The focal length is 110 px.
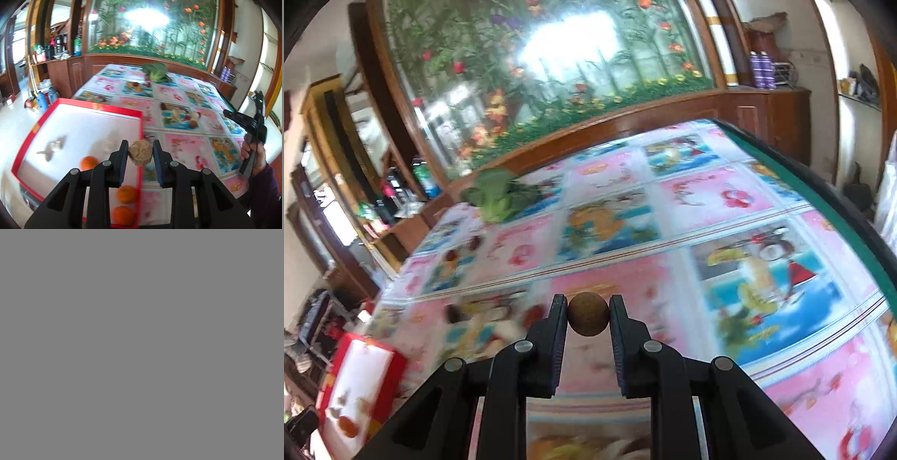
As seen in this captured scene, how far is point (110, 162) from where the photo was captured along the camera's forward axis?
7.6 centimetres

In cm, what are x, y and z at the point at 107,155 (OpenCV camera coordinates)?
(-6.3, 7.7, 19.5)

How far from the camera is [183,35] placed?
3.464 ft

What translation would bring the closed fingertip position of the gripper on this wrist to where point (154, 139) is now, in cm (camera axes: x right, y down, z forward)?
(3.7, 2.1, 12.5)

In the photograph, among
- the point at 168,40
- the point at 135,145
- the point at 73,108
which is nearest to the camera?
the point at 135,145

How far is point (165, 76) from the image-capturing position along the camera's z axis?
0.51 meters

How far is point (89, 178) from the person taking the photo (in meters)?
0.06

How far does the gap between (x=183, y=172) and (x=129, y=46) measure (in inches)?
57.44

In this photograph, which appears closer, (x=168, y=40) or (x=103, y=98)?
(x=103, y=98)

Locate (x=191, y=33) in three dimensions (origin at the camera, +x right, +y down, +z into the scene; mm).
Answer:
(707, -1125, 1016)

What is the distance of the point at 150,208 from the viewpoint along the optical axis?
131mm

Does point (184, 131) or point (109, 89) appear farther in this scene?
point (109, 89)

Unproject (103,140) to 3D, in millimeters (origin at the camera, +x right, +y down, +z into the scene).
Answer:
(-79, 52, 222)

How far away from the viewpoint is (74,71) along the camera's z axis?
1193 mm

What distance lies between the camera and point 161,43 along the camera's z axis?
1158 mm

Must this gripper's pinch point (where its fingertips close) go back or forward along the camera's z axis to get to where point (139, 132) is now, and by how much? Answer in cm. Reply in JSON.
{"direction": "forward", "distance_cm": 12.7}

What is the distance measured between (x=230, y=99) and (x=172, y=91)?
5.351ft

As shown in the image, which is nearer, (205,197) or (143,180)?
(205,197)

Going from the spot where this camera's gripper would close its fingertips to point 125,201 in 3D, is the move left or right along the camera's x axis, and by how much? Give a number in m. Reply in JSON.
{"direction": "left", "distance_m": 0.020}

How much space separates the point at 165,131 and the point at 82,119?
0.22 m

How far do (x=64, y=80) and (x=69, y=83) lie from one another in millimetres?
101

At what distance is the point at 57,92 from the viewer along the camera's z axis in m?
1.22

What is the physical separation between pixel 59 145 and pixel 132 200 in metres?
0.18

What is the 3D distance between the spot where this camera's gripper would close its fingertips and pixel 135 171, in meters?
0.09

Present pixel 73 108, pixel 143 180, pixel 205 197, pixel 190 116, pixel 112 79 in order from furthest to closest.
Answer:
pixel 112 79 → pixel 190 116 → pixel 73 108 → pixel 143 180 → pixel 205 197

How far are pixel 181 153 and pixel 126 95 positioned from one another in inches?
10.86

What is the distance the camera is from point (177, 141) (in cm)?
25.7
